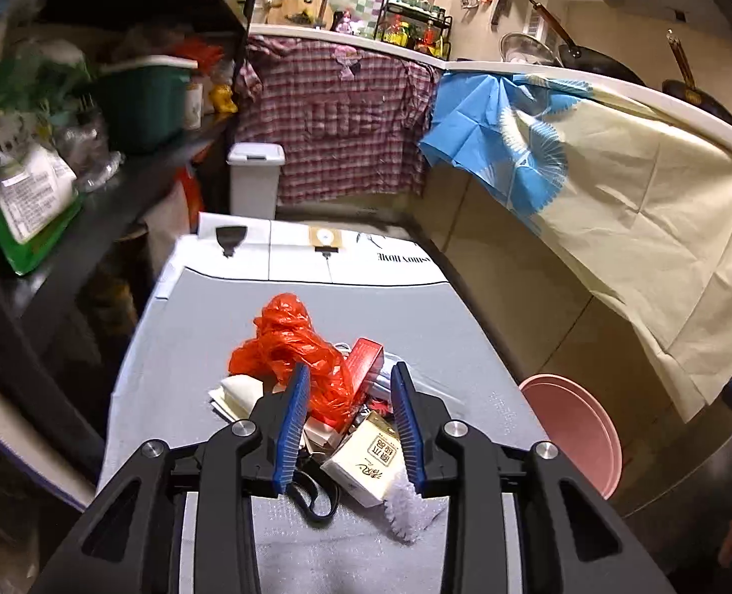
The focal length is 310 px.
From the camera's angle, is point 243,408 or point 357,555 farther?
point 243,408

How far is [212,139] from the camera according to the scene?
653 mm

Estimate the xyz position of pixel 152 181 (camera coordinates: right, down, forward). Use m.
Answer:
(-0.296, -0.161, 0.333)

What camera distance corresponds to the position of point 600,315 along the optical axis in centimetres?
50.7

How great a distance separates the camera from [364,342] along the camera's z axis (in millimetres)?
296

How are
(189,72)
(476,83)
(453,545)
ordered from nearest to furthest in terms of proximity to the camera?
(453,545)
(189,72)
(476,83)

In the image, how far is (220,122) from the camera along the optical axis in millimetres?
720

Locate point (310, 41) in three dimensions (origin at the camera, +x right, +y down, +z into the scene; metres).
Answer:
(-0.191, -0.940, 0.832)

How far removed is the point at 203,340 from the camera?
0.314 metres

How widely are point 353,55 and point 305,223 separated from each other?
748mm

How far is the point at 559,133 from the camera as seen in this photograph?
51.6 cm

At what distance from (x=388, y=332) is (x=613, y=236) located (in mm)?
467

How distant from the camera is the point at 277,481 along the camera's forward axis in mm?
62

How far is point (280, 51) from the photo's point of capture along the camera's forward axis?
81.8 centimetres

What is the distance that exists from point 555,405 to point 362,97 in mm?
1175

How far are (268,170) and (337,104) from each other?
1.301 ft

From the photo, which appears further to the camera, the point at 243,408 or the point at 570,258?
the point at 570,258

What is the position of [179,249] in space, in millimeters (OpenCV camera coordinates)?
(-305, -77, 436)

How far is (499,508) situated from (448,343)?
0.367m

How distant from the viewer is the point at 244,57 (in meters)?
0.791

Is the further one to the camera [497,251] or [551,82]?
[497,251]

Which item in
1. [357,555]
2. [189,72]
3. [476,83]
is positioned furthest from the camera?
[476,83]

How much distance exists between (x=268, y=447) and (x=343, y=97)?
123.5cm
